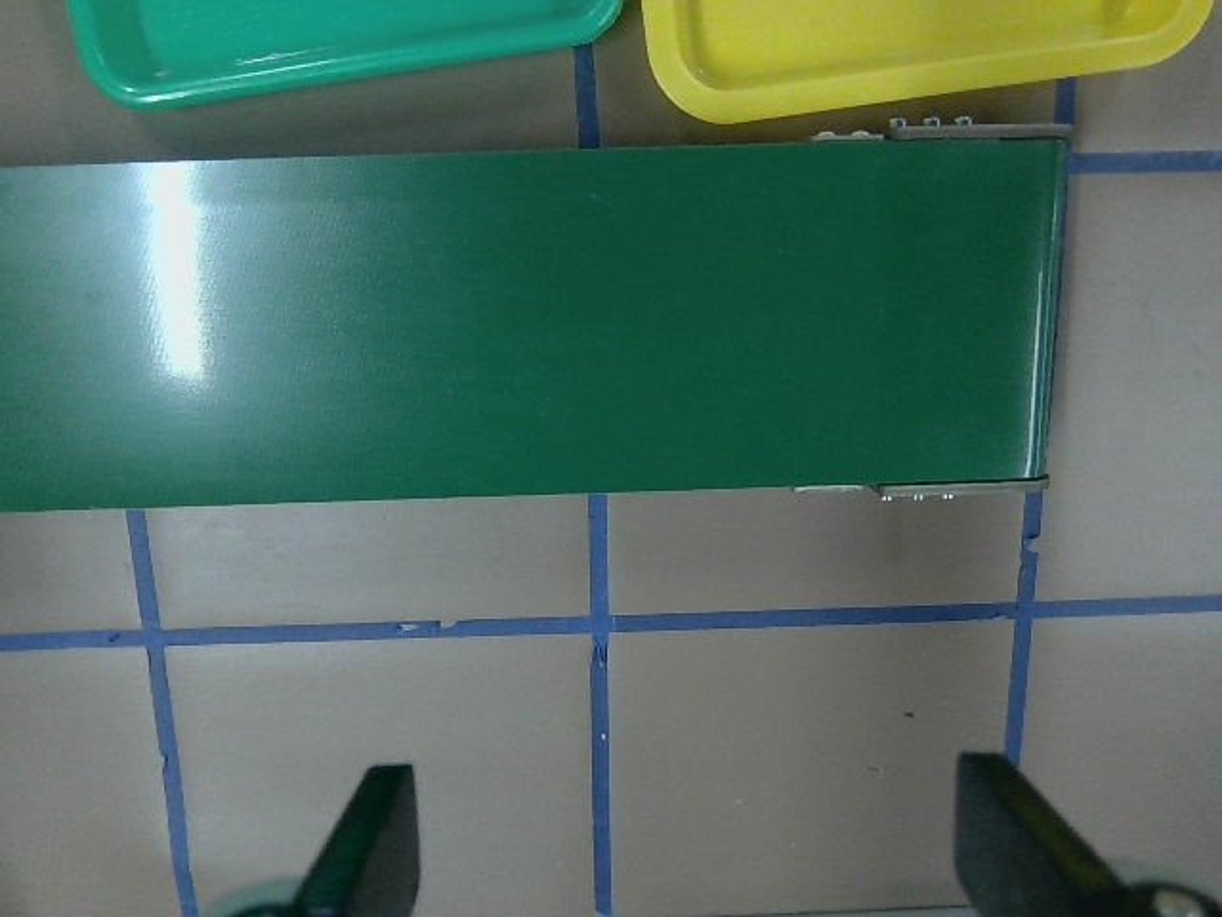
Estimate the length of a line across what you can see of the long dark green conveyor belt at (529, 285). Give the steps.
Physical span ≈ 14.6 cm
Edge pixels: (526, 154), (536, 492)
Span in the image = √((536 - 526)² + (492 - 154)²) = 338 px
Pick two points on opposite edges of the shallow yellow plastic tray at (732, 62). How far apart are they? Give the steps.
Physical span ≈ 23.2 cm
Edge pixels: (652, 61), (1154, 61)
Span in the image = 1154 - 652 = 502 px
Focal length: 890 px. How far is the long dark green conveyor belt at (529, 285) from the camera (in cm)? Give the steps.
Depth = focal length × physical span / span in the image = 890 × 14.6 / 338 = 38.4 cm
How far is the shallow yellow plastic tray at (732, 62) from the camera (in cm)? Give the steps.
Depth = focal length × physical span / span in the image = 890 × 23.2 / 502 = 41.1 cm
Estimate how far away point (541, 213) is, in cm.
37.9
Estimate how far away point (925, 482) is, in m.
0.405
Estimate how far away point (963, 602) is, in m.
0.495
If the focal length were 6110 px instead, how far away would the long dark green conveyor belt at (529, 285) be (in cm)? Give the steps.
Depth = focal length × physical span / span in the image = 6110 × 14.6 / 338 = 263.9 cm
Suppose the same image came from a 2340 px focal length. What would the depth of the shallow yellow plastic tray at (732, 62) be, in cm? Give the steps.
Depth = focal length × physical span / span in the image = 2340 × 23.2 / 502 = 108.1 cm
